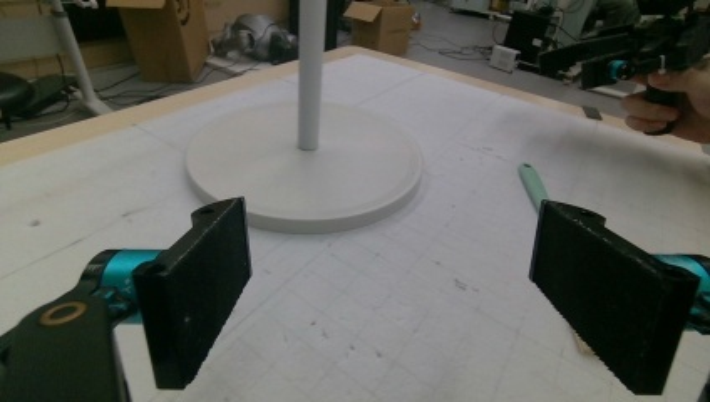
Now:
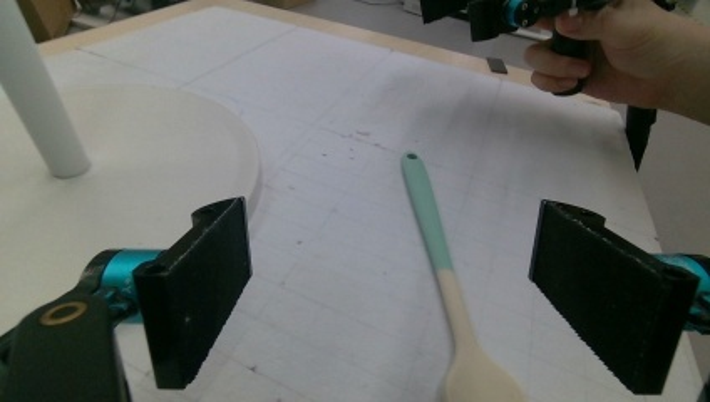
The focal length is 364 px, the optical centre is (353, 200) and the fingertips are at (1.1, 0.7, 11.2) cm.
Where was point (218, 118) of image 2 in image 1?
[388, 127]
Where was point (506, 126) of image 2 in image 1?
[603, 154]
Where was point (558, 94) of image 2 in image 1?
[649, 134]
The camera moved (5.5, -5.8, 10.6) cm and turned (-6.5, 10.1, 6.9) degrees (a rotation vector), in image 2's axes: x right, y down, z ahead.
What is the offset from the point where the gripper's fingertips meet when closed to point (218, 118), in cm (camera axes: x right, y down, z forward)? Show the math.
Match in image 1: (388, 127)
Lens distortion: small
Corrected for the turn = (388, 127) rotated by (6.5, -10.1, -6.9) degrees = (312, 83)
Parallax in x = 312 - 218 = 94 px
Pixels from centre = 312 - 353 = -41 px
Depth = (focal length * move right - pixels from centre * move ahead) / parallax = (364 * 5.5 - (-41) * 10.6) / 94 = (2002 - (-434.6)) / 94 = 2436.6 / 94 = 25.9 cm
Right of the camera = (x - centre x) * depth / focal length = (218 - 353) * 25.9 / 364 = -9.6 cm
Down from the camera = (y - centre y) * depth / focal length = (118 - 200) * 25.9 / 364 = -5.8 cm
From the fingertips = (right, down, depth) - fingertips = (-9.6, -5.8, 25.9) - (1.1, 0.7, 11.2) = (-10.7, -6.5, 14.7) cm
Between the fingers? no
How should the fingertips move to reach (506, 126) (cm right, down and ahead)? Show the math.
Match in image 1: (603, 154)
Lens distortion: small
Corrected for the turn = (603, 154) rotated by (6.5, -10.1, -6.9) degrees = (514, 94)
Parallax in y = 94 - 126 = -32 px
Pixels from centre = 94 - 200 = -106 px
Depth = (focal length * move down - pixels from centre * move ahead) / parallax = (364 * (-5.8) - (-106) * 10.6) / (-32) = (-2111.2 - (-1123.6)) / (-32) = -987.6 / (-32) = 30.9 cm
Right of the camera = (x - centre x) * depth / focal length = (506 - 353) * 30.9 / 364 = 13.0 cm
Down from the camera = (y - centre y) * depth / focal length = (126 - 200) * 30.9 / 364 = -6.3 cm
From the fingertips = (right, down, depth) - fingertips = (13.0, -6.3, 30.9) - (1.1, 0.7, 11.2) = (11.9, -7.0, 19.7) cm
Between the fingers? no
